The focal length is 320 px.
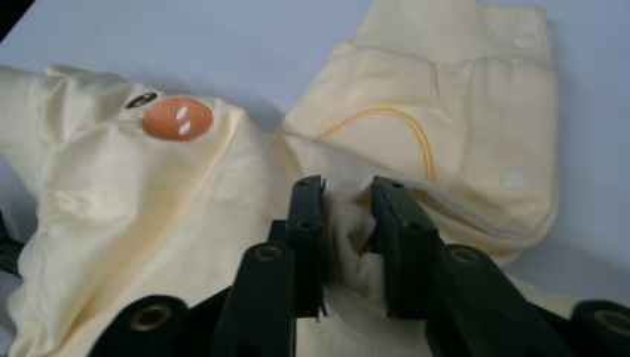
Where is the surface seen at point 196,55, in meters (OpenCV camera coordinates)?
(-0.082, -0.085, 0.225)

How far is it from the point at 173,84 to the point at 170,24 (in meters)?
0.056

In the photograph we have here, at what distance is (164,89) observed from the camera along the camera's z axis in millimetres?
228

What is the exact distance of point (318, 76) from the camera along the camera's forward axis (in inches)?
6.99

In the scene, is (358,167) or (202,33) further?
(202,33)

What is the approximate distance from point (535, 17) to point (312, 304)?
0.498 feet

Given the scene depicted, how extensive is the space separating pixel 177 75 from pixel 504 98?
20.3 cm

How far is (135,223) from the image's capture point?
137 mm

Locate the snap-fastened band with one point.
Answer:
[477,36]

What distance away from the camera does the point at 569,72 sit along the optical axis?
0.448ft

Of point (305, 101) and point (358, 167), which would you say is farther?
point (305, 101)

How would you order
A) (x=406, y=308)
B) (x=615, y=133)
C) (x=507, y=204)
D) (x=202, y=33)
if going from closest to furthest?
(x=406, y=308)
(x=507, y=204)
(x=615, y=133)
(x=202, y=33)

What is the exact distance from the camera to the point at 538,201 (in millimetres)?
100

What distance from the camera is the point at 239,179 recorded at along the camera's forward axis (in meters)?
0.135

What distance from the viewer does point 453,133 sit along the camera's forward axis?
0.423 ft

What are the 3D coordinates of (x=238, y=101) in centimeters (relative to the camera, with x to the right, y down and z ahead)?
(-4.7, -4.7, 19.9)

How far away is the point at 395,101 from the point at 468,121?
1.46 inches

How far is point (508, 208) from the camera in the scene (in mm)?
103
